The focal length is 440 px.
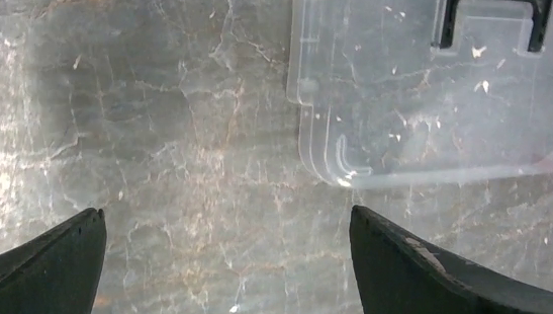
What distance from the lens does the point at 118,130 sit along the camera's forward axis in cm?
21.9

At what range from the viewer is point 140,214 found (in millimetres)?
235

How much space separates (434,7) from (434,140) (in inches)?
3.32

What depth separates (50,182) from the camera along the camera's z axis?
0.21m

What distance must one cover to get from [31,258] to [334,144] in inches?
8.02

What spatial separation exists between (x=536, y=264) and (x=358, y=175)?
0.674 feet

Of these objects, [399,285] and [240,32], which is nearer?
[399,285]

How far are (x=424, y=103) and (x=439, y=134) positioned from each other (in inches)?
1.03

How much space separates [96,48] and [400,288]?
0.568 feet

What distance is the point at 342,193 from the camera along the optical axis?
28.5 centimetres

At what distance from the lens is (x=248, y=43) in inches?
9.20

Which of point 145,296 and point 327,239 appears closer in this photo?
point 145,296

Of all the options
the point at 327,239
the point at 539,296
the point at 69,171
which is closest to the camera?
the point at 539,296

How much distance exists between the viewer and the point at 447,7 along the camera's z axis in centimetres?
27.3

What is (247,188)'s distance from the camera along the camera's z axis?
0.843 ft

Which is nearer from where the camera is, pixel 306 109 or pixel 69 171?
pixel 69 171

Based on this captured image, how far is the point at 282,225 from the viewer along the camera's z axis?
274mm

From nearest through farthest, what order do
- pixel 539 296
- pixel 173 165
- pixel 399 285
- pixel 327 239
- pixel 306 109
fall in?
pixel 539 296
pixel 399 285
pixel 173 165
pixel 306 109
pixel 327 239

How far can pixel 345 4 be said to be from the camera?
25.0 centimetres

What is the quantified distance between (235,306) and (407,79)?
0.18 metres

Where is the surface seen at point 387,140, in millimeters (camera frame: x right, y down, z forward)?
(70, -11, 287)

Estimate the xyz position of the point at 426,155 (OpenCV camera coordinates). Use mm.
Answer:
(99, -1, 304)

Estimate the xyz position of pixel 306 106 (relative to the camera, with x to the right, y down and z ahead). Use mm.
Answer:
(17, -29, 258)
